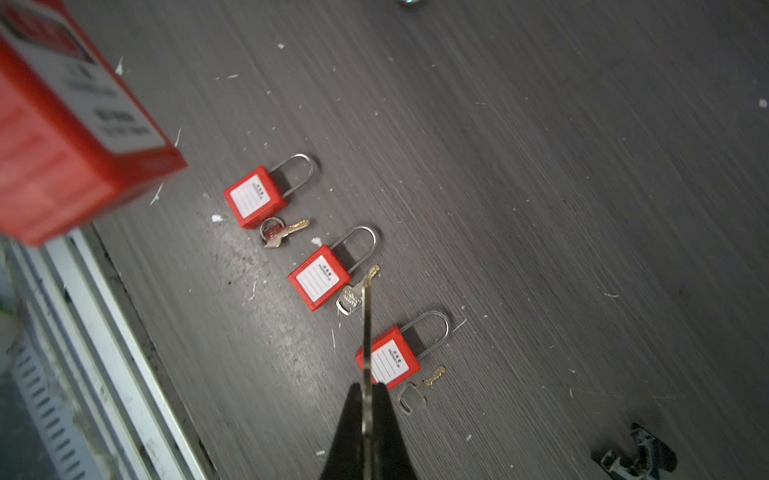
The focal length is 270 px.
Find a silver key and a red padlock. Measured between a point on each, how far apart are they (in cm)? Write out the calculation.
Silver key: at (276, 232), depth ≈ 26.1 cm
Red padlock: at (254, 199), depth ≈ 24.9 cm
Difference in the image plane ≈ 3.3 cm
Depth difference = 26.1 − 24.9 = 1.2 cm
Total distance = √(difference in the image plane² + depth difference²) = √(3.3² + 1.2²) = 3.5 cm
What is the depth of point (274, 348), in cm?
26.1
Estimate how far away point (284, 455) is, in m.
0.255
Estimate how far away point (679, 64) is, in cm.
25.0
